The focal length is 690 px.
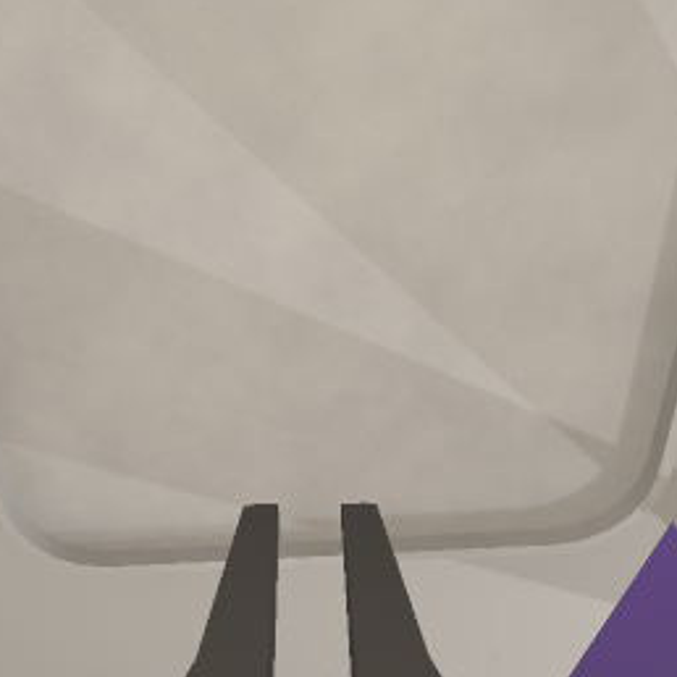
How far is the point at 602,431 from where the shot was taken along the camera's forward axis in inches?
9.92

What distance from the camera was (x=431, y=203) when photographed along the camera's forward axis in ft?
0.70

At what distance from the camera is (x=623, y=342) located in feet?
0.78

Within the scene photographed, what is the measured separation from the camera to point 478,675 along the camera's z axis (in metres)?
0.31

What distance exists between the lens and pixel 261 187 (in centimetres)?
20.9

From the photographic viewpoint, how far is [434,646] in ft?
0.99

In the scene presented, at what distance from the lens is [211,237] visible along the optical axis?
8.43 inches
